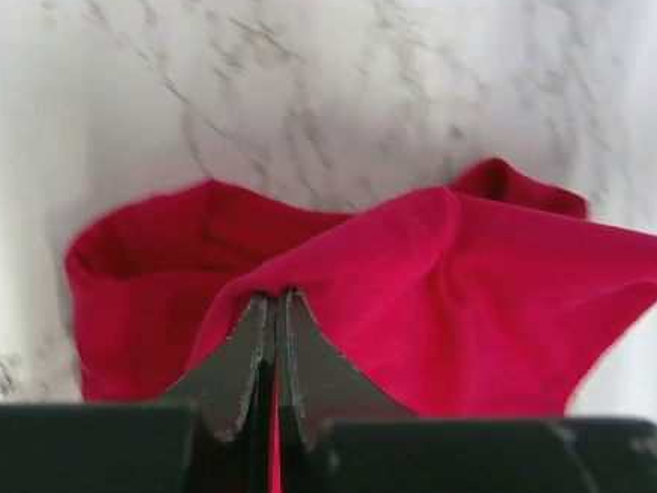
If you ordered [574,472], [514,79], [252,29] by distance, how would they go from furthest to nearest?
[514,79], [252,29], [574,472]

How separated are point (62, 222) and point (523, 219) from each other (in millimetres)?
158

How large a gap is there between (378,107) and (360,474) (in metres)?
0.221

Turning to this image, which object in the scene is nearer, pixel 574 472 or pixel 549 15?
pixel 574 472

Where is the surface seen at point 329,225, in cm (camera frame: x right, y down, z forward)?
(0.0, -0.8, 23.0)

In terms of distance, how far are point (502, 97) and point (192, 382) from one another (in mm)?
226

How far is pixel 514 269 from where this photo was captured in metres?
0.214

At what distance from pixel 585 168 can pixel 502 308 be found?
12.5 cm

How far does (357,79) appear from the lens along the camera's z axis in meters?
0.233

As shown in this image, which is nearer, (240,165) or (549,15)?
(240,165)

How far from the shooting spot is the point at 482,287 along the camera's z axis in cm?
22.0

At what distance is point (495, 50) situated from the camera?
0.262 m

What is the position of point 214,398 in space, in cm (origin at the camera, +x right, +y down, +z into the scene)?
(-1.6, 2.1, 8.1)

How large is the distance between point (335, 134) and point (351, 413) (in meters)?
0.171

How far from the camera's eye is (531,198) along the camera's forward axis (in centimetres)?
27.3

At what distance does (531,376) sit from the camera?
242 millimetres

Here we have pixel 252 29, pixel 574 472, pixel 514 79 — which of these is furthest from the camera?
pixel 514 79

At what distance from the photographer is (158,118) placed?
7.88 inches

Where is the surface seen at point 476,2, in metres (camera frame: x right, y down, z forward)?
(0.063, -0.103, 0.251)

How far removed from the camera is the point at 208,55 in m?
0.203

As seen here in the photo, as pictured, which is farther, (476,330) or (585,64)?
(585,64)

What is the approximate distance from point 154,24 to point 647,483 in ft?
0.642

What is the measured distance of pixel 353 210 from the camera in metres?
0.248
